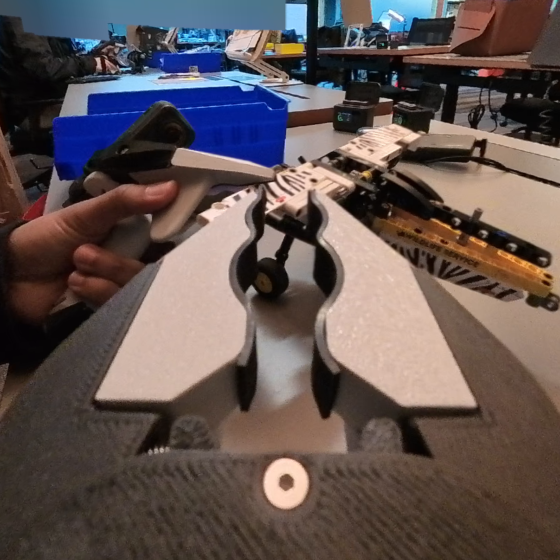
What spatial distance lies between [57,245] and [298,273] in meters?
0.174

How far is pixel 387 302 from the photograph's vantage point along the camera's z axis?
0.085m

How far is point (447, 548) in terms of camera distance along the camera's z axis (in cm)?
4.9

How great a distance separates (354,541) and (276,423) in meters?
0.162

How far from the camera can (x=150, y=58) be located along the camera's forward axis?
7.660 feet

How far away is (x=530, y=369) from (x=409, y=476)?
8.52 inches

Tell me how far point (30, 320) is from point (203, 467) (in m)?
0.230

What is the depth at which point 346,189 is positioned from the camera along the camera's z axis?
0.201 meters

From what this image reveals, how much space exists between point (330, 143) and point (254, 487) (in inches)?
26.29

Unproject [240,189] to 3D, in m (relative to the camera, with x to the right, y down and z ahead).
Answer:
(-0.024, -0.056, 0.221)

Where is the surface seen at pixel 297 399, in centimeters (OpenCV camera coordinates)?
(1.0, 6.3, 21.7)

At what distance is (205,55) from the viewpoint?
1709mm

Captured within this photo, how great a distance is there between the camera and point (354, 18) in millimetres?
2443

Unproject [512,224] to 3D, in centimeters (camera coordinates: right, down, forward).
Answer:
(23.9, -5.9, 37.3)

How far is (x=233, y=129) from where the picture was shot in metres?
0.454

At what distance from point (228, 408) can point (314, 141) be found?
2.157 ft

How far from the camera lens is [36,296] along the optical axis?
0.781 ft

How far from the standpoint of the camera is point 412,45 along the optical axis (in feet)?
9.633
